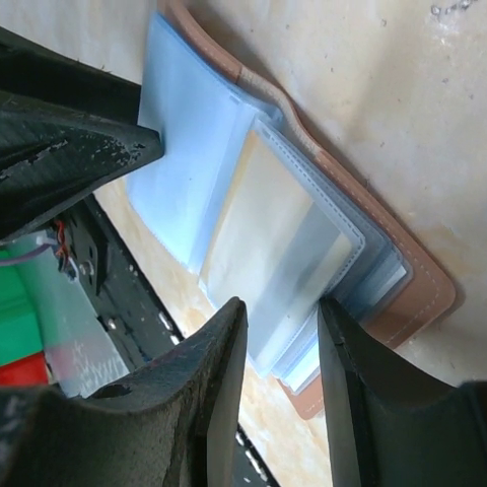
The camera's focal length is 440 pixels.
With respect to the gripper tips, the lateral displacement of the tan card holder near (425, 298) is 4.1 centimetres to the right.
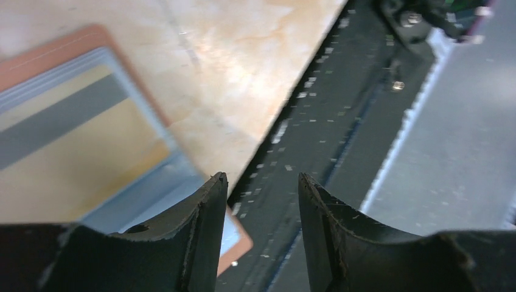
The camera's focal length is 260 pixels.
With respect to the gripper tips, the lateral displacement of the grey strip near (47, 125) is 9.6 centimetres to the left.
